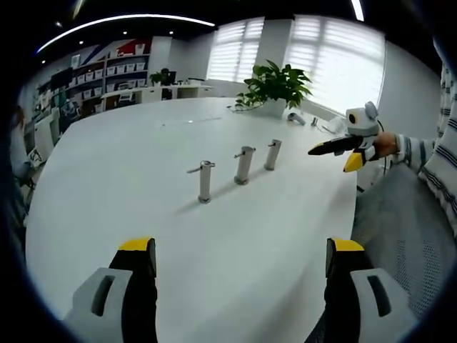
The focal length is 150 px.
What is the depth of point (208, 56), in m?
3.282
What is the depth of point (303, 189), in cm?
28.2
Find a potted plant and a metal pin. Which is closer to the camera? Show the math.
Potted plant: pixel (275, 88), depth: about 74.3 cm
Metal pin: pixel (246, 153), depth: about 23.2 cm
Depths: 23.2 < 74.3
Closer to the camera: metal pin
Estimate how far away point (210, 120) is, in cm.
55.7
